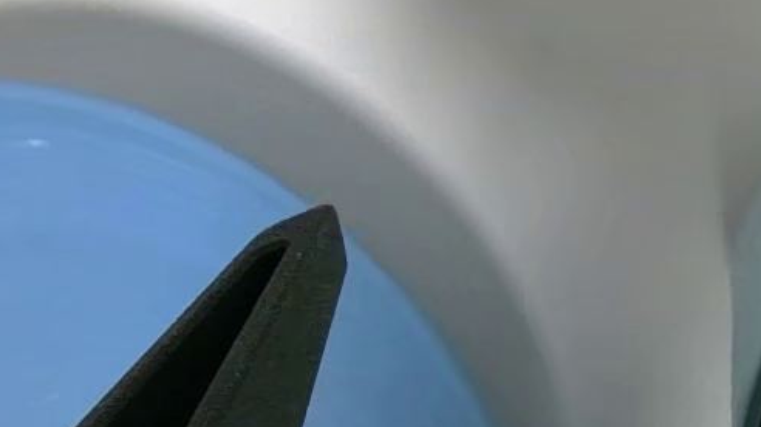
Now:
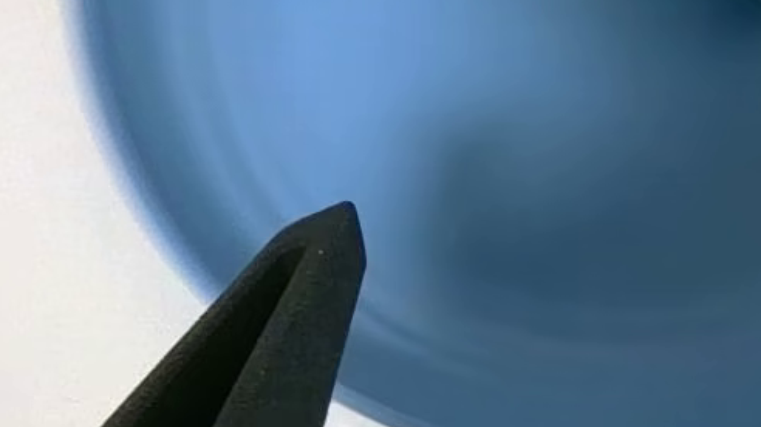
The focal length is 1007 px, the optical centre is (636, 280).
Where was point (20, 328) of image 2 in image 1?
out of view
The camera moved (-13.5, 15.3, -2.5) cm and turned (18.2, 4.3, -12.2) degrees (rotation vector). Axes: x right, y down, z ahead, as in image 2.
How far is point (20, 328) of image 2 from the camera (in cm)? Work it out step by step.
Match in image 1: out of view, so can't triangulate
Depth by eye ≈ 20.3 cm
